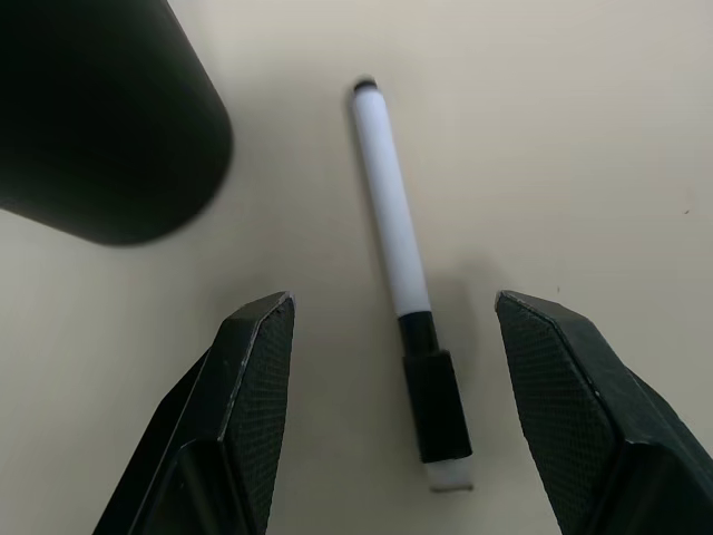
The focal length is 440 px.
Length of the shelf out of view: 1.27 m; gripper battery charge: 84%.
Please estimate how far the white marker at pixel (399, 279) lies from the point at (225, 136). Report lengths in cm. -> 6.5 centimeters
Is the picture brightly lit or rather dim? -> It is rather dim, with soft shadows on the surface.
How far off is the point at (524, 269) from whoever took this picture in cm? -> 11.2 centimeters
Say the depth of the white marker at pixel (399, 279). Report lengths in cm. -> 11.3 centimeters
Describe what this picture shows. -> A white marker with a black cap lies on a pale surface between two open black gripper jaws, with a dark rounded object at the upper left.
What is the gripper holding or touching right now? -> The gripper isn't holding anything; its jaws are open.
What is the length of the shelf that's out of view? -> The shelf is 1.27 m long.
